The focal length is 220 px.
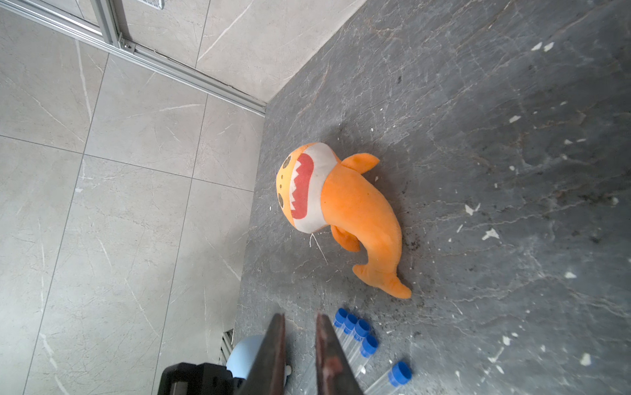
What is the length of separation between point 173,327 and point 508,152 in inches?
30.92

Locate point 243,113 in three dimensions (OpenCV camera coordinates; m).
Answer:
(-0.208, -0.270, 0.762)

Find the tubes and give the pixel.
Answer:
[378,386]

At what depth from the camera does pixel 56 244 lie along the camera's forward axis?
51.1 centimetres

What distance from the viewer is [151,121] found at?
24.58 inches

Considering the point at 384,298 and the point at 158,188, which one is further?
the point at 158,188

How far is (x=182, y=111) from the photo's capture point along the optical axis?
0.67 meters

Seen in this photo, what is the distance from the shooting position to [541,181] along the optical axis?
0.525ft

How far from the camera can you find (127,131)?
595mm

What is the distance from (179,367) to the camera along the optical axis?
0.521 ft

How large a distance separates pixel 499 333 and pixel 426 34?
0.29m

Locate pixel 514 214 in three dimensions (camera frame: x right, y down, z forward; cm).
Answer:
(16.2, 1.2, 17.0)

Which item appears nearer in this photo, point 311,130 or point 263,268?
point 311,130

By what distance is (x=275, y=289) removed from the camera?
47.5cm

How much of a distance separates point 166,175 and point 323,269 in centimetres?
53.7

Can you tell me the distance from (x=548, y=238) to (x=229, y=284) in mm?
723

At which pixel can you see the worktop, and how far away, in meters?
(478, 171), 0.194 meters

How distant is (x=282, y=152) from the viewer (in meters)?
0.56

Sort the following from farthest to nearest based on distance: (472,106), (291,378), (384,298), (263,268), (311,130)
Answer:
(263,268)
(311,130)
(291,378)
(384,298)
(472,106)
